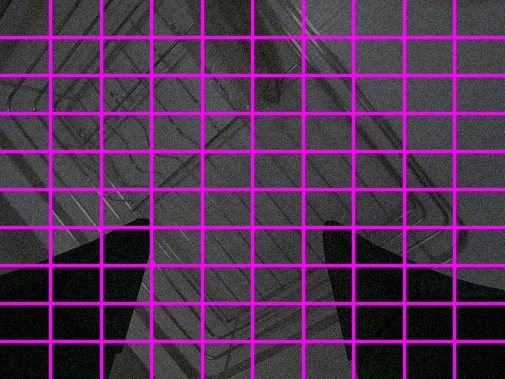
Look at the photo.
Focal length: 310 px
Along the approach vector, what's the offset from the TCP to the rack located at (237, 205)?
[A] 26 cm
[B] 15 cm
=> [B]
